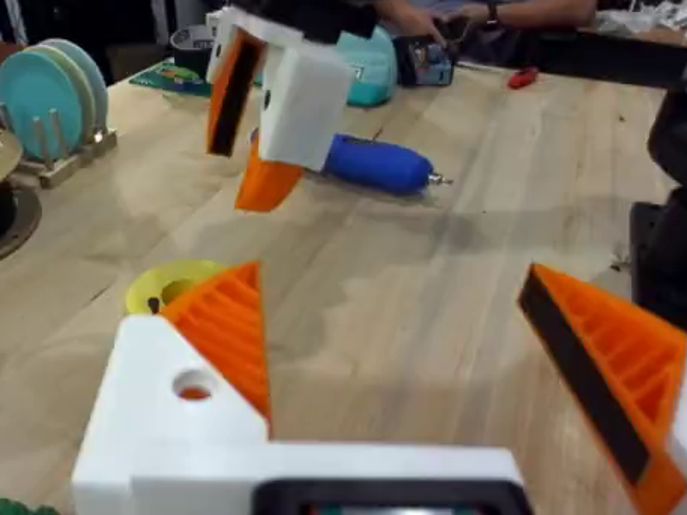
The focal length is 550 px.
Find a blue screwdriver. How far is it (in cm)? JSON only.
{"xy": [376, 164], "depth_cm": 55.0}
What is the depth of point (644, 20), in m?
1.413
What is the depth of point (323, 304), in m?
0.430
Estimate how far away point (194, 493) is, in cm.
10.2
